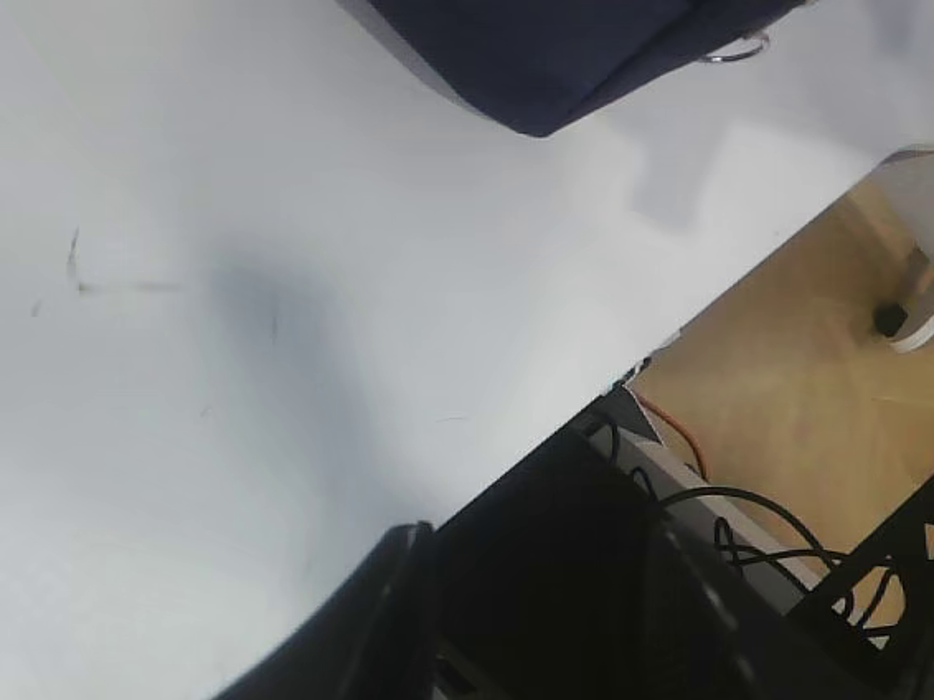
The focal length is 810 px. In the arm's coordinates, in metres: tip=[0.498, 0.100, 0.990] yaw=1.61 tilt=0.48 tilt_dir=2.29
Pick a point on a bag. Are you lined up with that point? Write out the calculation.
Bag: at (530, 78)
Going straight down, the gripper lands at: (331, 414)
Offset right in the picture: about 0.072 m
Offset up in the picture: about 0.128 m
Picture right, in the arm's axes = (cos(yaw), sin(yaw)) = (cos(1.61), sin(1.61)) = (-0.039, 0.999)
Picture up, in the arm's axes = (-sin(yaw), cos(yaw)) = (-0.999, -0.039)
Move = offset right * picture right + offset up * picture up = 0.072 * (-0.039, 0.999) + 0.128 * (-0.999, -0.039) = (-0.131, 0.067) m
Target = tip + move = (0.498, 0.100) + (-0.131, 0.067) = (0.367, 0.167) m
Distance to move = sqrt((-0.131)^2 + 0.067^2) = 0.147 m
Lined up (within 0.02 m)? 0.147 >= 0.02, so no
